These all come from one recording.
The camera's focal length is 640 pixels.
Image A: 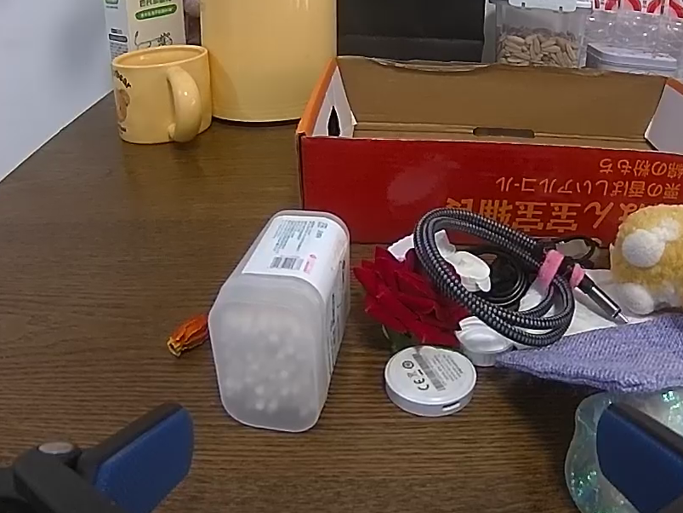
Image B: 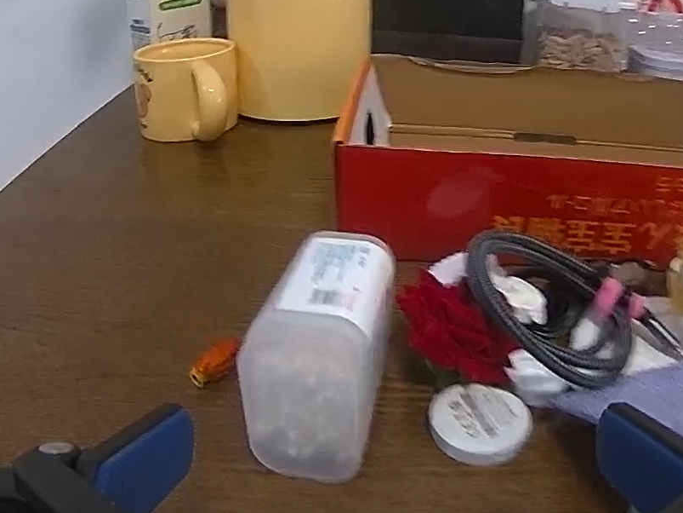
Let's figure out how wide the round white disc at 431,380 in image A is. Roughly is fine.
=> 4 cm
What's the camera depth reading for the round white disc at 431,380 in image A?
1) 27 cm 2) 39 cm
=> 1
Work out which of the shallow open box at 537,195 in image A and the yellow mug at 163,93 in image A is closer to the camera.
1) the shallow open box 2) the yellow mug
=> 1
